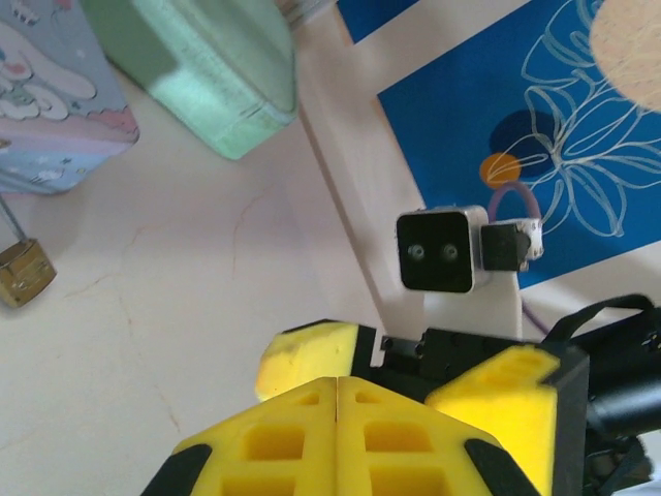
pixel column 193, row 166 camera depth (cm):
41.1
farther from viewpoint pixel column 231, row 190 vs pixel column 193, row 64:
pixel column 231, row 190
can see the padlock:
Yes.
